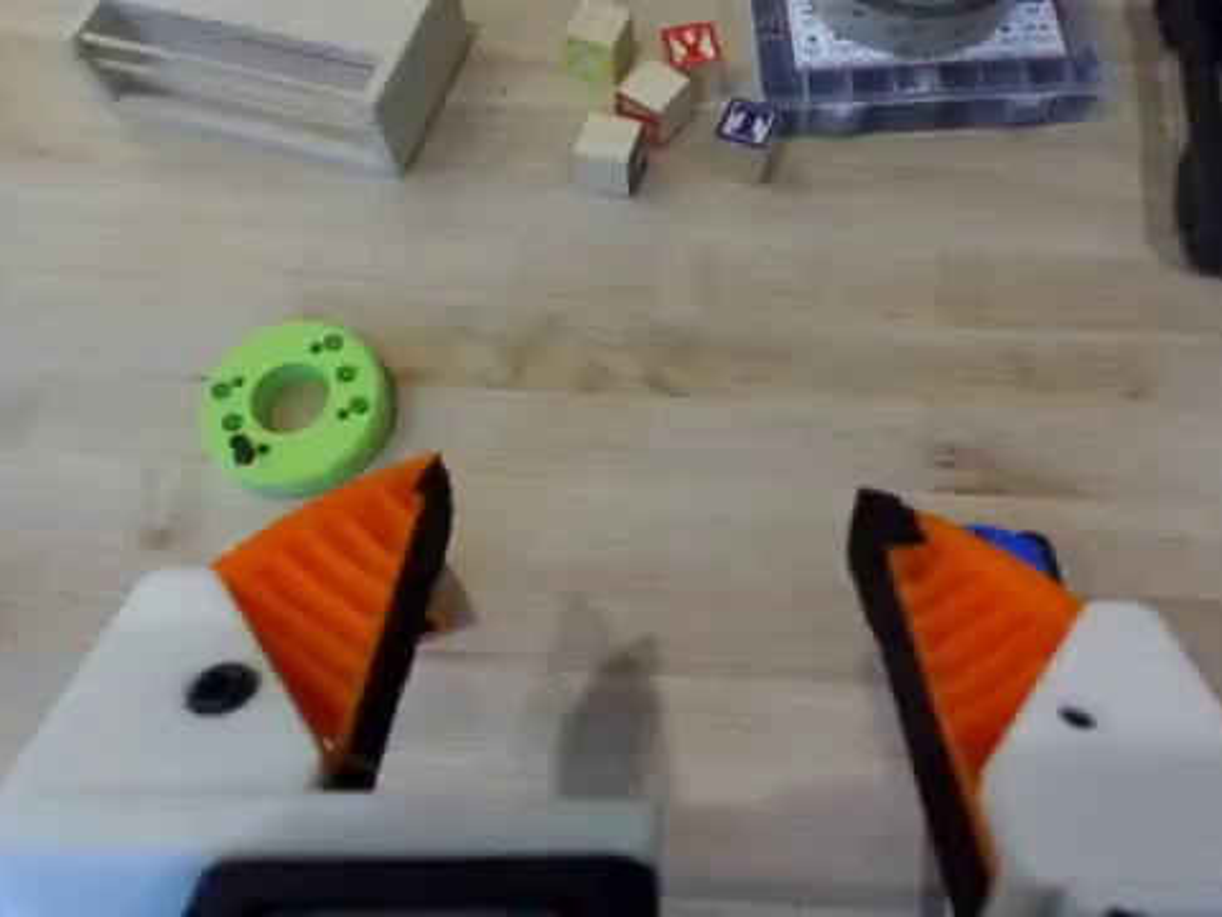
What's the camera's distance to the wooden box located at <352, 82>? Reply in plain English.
The scene depth at the wooden box located at <352, 82> is 50.2 centimetres.
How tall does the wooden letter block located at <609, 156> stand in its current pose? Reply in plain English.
In this pose, the height of the wooden letter block located at <609, 156> is 3.2 centimetres.
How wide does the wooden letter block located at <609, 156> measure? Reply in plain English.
A gripper closing on the wooden letter block located at <609, 156> needs an opening of about 3.8 centimetres.
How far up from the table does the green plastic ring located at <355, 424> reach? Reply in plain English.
In this pose, the height of the green plastic ring located at <355, 424> is 2.0 centimetres.
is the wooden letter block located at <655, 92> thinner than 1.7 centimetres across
No
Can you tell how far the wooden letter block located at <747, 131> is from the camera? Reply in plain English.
The wooden letter block located at <747, 131> has a depth from the camera of 49.1 centimetres.
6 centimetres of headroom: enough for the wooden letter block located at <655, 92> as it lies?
Yes
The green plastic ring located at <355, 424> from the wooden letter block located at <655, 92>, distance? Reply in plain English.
The vector from the green plastic ring located at <355, 424> to the wooden letter block located at <655, 92> has a length of 23.8 centimetres.
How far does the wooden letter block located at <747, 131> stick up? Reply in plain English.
The wooden letter block located at <747, 131> rises 3.1 centimetres from the table.
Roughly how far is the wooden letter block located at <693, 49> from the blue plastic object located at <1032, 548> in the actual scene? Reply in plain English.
The distance separating the wooden letter block located at <693, 49> and the blue plastic object located at <1032, 548> is roughly 31.8 centimetres.
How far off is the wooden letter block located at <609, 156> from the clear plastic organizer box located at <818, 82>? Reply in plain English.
The Euclidean distance from the clear plastic organizer box located at <818, 82> to the wooden letter block located at <609, 156> measures 12.0 centimetres.
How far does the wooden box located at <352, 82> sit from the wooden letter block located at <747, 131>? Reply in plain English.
A string stretched from the wooden letter block located at <747, 131> to the wooden box located at <352, 82> would measure 21.4 centimetres.
